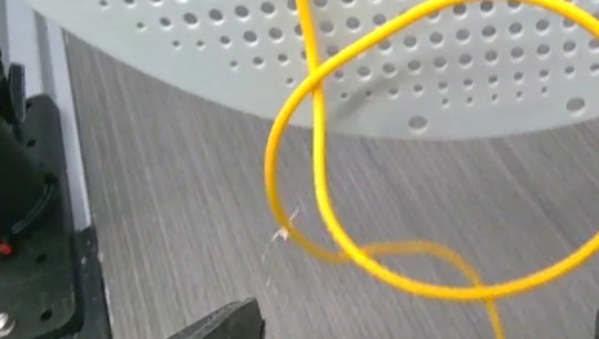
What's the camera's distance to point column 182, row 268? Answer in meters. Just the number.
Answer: 0.371
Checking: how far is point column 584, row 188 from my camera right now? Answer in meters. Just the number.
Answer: 0.333
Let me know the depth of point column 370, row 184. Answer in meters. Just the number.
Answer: 0.376
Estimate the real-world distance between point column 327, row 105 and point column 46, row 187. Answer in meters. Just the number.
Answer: 0.276
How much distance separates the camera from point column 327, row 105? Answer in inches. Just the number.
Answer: 7.4
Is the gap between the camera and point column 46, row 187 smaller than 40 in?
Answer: yes
